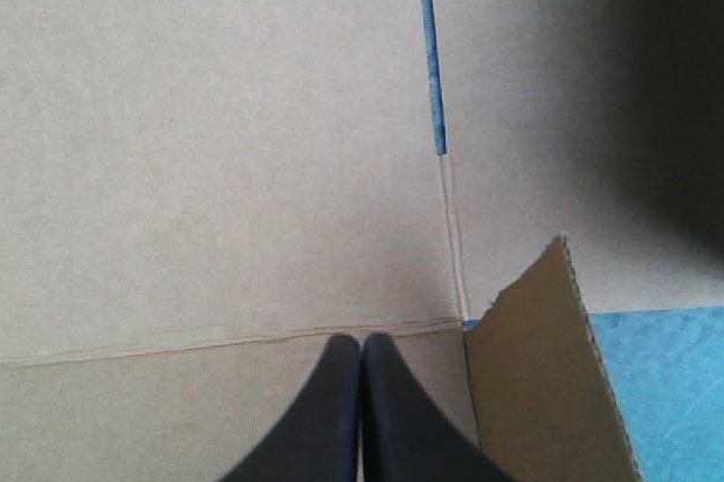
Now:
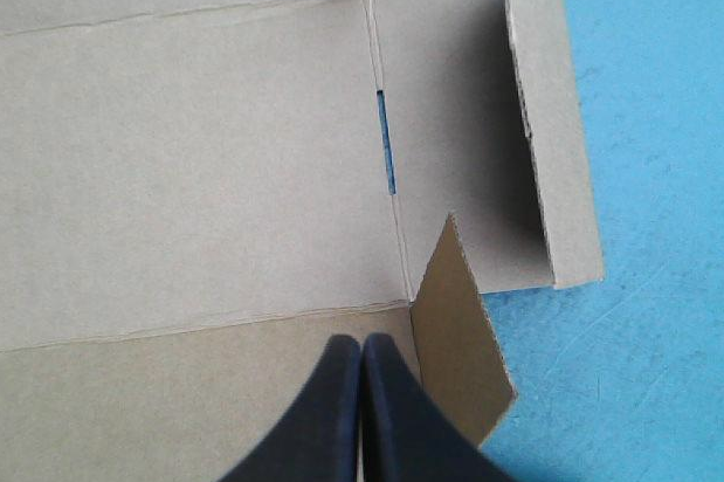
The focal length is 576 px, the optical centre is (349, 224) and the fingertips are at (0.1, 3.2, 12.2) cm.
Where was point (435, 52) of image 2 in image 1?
out of view
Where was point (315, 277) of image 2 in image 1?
[318, 281]
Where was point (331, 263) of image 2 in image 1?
[343, 260]
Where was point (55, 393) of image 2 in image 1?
out of view
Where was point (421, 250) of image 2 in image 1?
[485, 245]
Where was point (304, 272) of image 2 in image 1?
[302, 272]
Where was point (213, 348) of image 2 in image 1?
[169, 383]
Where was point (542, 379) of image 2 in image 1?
[661, 438]
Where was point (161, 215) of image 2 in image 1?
[86, 183]
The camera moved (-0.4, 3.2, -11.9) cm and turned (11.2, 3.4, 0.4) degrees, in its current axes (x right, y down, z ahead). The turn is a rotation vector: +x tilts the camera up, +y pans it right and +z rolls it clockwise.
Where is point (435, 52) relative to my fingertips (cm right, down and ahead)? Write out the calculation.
Same point in image 1: out of view, so can't triangulate
Estimated depth ≈ 33.4 cm
Right of the camera = (x - centre x) · depth / focal length = (435 - 349) · 33.4 / 576 = 5.0 cm
Down from the camera = (y - centre y) · depth / focal length = (52 - 224) · 33.4 / 576 = -10.0 cm
From the fingertips = (right, down, depth) - fingertips = (5.0, -10.0, 33.4) - (0.1, 3.2, 12.2) = (4.9, -13.2, 21.2) cm
Between the fingers? no
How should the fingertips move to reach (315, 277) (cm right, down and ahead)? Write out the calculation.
Same point in image 1: (318, 281)
Lens distortion: small
Corrected for the turn = (318, 281) rotated by (-11.2, -3.4, -0.4) degrees = (282, 399)
Parallax in y = 399 - 277 = 122 px
Pixels from centre = 399 - 224 = 175 px
Depth = (focal length · move down - pixels from centre · move ahead) / parallax = (576 · 3.2 - 175 · (-11.9)) / 122 = (1843.2 - (-2082.5)) / 122 = 3925.7 / 122 = 32.2 cm
Right of the camera = (x - centre x) · depth / focal length = (315 - 349) · 32.2 / 576 = -1.9 cm
Down from the camera = (y - centre y) · depth / focal length = (277 - 224) · 32.2 / 576 = 3.0 cm
From the fingertips = (right, down, depth) - fingertips = (-1.9, 3.0, 32.2) - (0.1, 3.2, 12.2) = (-2.0, -0.2, 20.0) cm
Between the fingers? no
